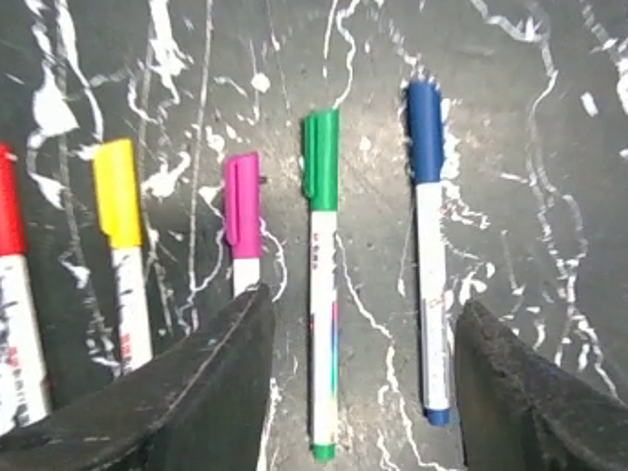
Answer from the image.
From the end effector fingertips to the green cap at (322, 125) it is 14.4 cm.
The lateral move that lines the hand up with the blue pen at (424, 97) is 2.3 cm right.
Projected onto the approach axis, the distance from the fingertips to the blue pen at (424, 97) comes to 14.3 cm.
